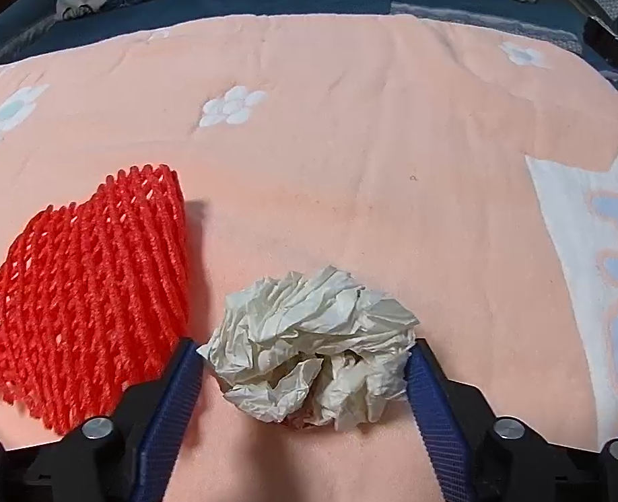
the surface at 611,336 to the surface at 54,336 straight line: 9 inches.
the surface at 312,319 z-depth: 5 inches.
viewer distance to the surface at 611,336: 5 inches.
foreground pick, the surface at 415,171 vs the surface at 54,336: The surface at 54,336.
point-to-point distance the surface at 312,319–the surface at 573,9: 59 inches.
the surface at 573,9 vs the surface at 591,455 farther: The surface at 573,9.
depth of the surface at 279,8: 44 inches.
